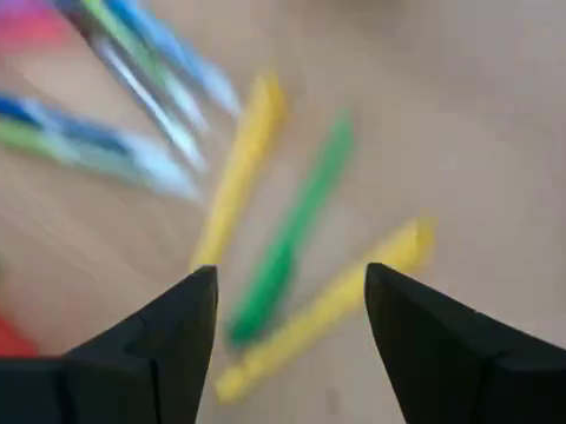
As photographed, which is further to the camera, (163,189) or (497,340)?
(163,189)

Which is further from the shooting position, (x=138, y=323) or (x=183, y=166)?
(x=183, y=166)

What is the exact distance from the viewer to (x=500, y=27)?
234 mm

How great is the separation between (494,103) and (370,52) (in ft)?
0.24

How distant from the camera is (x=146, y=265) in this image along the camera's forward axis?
0.20m

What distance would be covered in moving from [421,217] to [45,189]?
20.8 cm

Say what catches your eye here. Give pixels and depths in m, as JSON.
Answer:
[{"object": "green marker", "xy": [294, 227], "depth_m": 0.202}]

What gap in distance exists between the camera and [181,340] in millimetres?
69

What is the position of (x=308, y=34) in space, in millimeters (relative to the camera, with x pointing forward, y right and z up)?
(230, 15, 106)

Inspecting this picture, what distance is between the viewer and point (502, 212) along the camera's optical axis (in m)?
0.21

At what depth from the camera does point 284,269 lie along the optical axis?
0.652 ft

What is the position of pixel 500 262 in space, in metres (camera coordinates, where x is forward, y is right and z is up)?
(0.203, 0.110, -0.026)

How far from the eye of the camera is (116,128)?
0.21m

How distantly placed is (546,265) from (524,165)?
0.05 m

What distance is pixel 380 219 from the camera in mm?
206

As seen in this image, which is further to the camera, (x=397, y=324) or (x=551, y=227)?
(x=551, y=227)

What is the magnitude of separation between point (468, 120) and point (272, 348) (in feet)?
0.54

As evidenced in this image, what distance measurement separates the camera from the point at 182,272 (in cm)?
19.7
